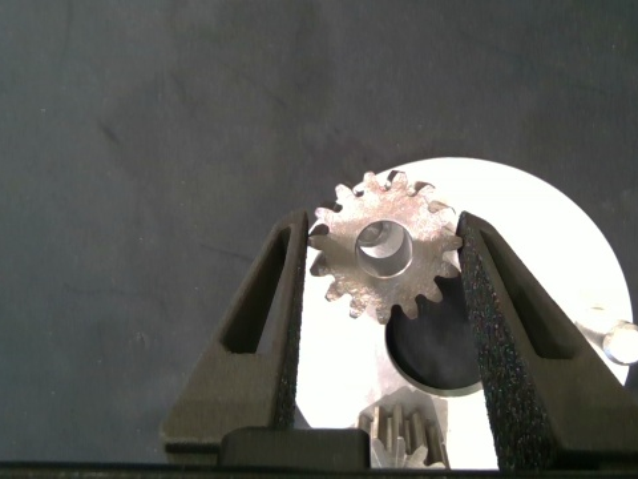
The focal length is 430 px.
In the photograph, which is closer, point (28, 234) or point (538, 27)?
point (538, 27)

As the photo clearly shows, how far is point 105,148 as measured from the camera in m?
0.191

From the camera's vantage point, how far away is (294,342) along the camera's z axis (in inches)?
3.42

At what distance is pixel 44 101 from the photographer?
0.635 ft

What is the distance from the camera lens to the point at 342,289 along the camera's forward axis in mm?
118

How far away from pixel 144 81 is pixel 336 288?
0.131m

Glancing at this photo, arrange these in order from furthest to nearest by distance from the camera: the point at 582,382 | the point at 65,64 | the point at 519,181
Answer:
the point at 65,64, the point at 519,181, the point at 582,382

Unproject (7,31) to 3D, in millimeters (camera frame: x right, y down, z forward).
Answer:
(-135, -90, 194)

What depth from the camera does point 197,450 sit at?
65 mm

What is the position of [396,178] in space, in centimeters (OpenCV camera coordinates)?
(2.0, -1.6, 11.0)

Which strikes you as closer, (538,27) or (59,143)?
(538,27)

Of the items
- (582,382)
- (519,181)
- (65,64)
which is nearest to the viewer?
(582,382)

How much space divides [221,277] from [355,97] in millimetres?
93

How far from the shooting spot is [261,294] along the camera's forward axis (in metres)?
0.095

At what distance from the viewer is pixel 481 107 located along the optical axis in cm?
16.6

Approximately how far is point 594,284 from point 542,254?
0.074 ft

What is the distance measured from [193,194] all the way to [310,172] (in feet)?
0.167

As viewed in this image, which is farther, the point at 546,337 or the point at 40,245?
the point at 40,245

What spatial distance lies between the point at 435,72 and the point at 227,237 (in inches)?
4.25

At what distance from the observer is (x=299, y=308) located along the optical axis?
0.315 ft

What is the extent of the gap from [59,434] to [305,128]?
0.179 meters

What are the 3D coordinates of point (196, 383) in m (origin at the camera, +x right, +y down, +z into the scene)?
(-0.020, 0.024, 0.072)

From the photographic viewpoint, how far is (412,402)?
16.9 centimetres
